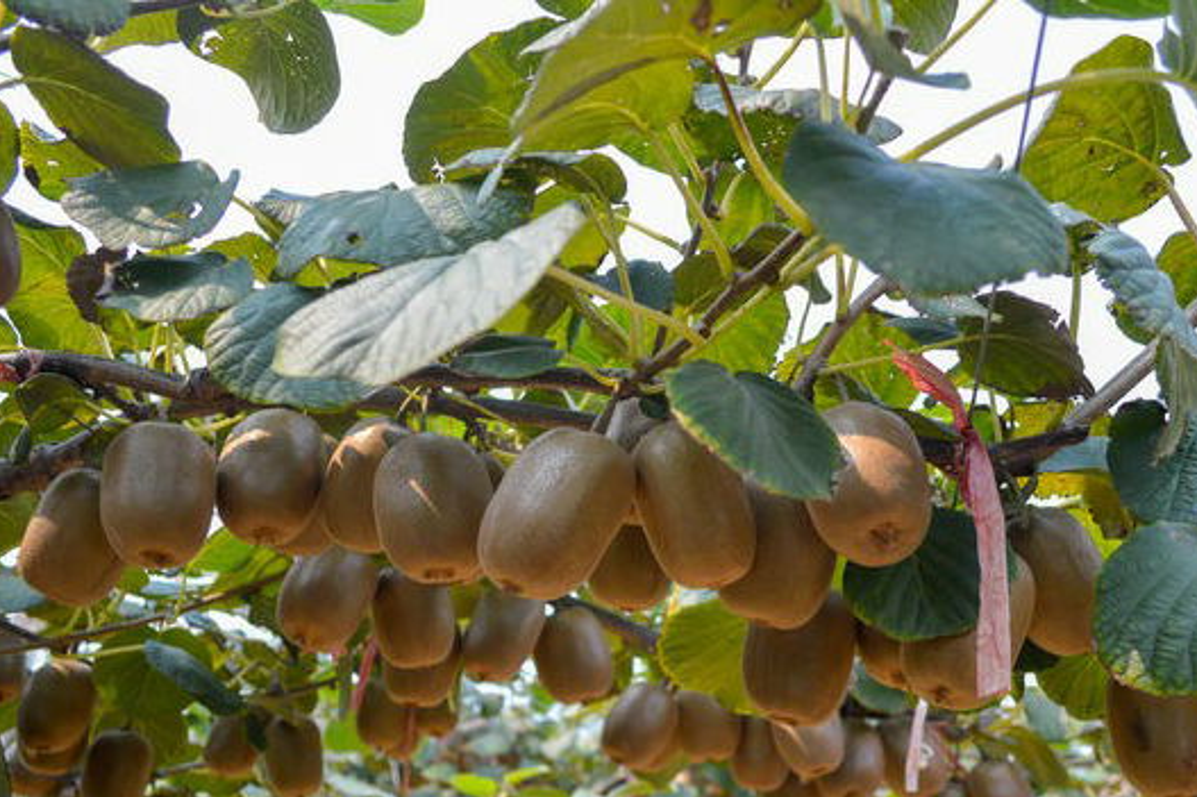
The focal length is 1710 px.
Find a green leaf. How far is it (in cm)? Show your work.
Pixel: (421, 305)
Endpoints: (280, 368), (584, 223)
Size in the image = sqrt((584 - 280)^2 + (368 - 223)^2) = 337 px
Actual size ≈ 10.8 cm
Depth = focal length * actual size / size in the image = 1710 * 10.8 / 337 = 54.8 cm
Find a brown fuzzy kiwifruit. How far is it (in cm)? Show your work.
Pixel: (555, 514)
Endpoints: (503, 589), (607, 439)
Size in the image = sqrt((607 - 503)^2 + (589 - 439)^2) = 183 px
Actual size ≈ 7.1 cm
Depth = focal length * actual size / size in the image = 1710 * 7.1 / 183 = 66.3 cm
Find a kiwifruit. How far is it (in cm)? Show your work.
Pixel: (875, 489)
Endpoints: (868, 403), (877, 564)
Size in the image = sqrt((877 - 868)^2 + (564 - 403)^2) = 161 px
Actual size ≈ 6.2 cm
Depth = focal length * actual size / size in the image = 1710 * 6.2 / 161 = 65.9 cm
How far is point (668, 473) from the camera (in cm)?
66.4
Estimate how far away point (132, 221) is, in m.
0.74
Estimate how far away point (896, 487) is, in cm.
64.8
